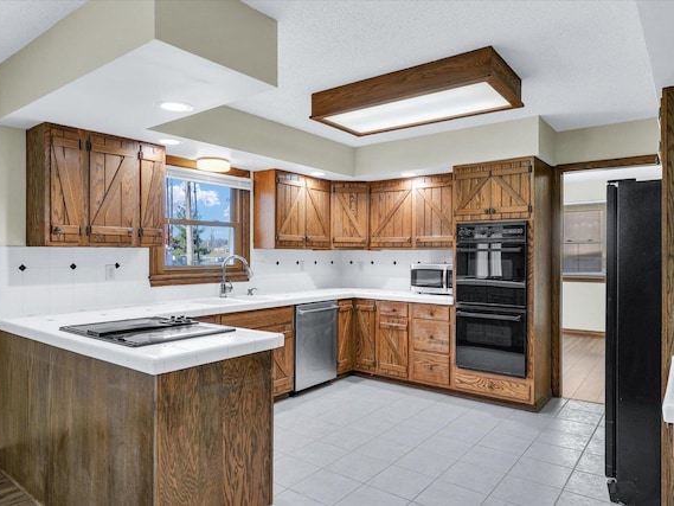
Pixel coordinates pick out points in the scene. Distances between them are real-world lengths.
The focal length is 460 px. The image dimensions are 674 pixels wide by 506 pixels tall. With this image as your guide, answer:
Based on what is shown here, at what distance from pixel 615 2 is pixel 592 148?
7.68 ft

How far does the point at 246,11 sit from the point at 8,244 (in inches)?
90.1

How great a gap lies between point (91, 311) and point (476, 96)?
3.19m

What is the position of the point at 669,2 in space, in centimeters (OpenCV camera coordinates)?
(100, -75, 138)

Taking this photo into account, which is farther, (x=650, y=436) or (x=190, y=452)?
(x=650, y=436)

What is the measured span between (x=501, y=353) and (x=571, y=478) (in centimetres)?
140

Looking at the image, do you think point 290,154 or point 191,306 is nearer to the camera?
point 191,306

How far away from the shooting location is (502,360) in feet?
13.7

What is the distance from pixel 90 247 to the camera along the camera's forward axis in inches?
131

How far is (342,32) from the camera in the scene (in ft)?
8.37

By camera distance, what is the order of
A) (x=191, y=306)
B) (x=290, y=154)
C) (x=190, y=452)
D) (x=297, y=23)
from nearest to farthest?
1. (x=190, y=452)
2. (x=297, y=23)
3. (x=191, y=306)
4. (x=290, y=154)

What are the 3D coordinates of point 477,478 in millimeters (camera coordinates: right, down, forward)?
(879, 1401, 2863)

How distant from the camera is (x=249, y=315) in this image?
399 centimetres

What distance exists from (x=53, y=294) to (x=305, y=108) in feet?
7.82

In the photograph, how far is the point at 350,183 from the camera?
17.8 ft

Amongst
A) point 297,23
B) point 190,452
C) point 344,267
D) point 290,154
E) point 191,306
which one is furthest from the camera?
point 344,267

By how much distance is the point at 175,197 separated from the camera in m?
4.29

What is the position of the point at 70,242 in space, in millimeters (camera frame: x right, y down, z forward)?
(-1810, -73, 3156)

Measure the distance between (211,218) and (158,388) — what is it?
284 cm

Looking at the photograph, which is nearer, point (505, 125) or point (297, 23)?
point (297, 23)

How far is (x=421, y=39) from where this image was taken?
2645mm

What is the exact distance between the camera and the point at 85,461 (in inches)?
88.4

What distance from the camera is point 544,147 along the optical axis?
13.5 feet
